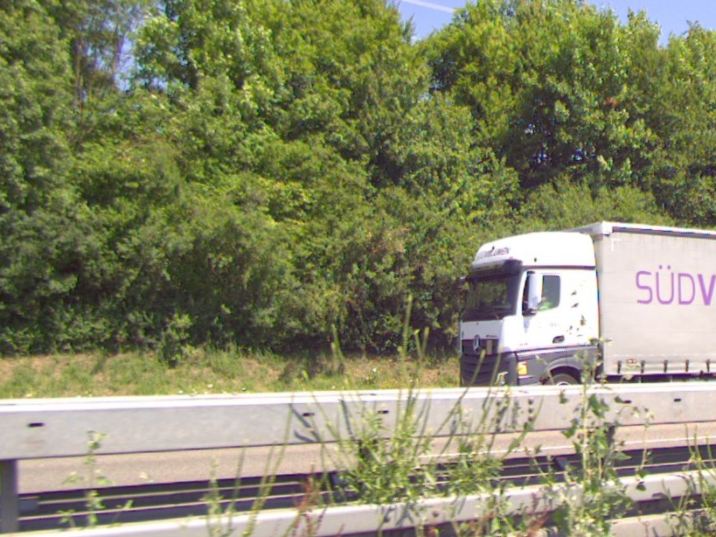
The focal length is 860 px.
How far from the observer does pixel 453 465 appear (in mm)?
4123

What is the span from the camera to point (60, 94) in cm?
2552

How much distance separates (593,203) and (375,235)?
27.4ft

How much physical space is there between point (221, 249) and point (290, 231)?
2.86 m

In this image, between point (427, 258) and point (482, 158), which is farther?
point (482, 158)

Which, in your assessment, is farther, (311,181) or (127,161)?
(311,181)

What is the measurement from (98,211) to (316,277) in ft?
19.2

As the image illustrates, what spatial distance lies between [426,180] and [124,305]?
11.1m

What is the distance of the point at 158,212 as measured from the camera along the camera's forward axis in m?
25.8

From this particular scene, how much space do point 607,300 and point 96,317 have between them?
1434 cm

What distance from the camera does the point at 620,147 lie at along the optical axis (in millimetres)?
34924

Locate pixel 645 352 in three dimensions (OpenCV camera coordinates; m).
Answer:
(6.26, 1.76, 18.02)

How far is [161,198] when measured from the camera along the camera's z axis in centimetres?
2646

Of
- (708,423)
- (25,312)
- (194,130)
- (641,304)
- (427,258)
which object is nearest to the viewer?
(708,423)

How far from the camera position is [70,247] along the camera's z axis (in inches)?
984

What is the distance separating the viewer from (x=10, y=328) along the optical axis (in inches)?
974

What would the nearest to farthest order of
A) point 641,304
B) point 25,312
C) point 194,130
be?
point 641,304
point 25,312
point 194,130

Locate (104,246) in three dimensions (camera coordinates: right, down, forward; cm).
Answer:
(-659, -53, 2521)

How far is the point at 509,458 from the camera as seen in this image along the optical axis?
4.75m

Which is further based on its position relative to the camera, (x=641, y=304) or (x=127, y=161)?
(x=127, y=161)

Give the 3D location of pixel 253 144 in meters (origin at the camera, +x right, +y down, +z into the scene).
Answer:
(-3.26, -3.92, 30.30)

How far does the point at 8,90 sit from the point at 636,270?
16240 millimetres

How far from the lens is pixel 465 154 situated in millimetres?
32465
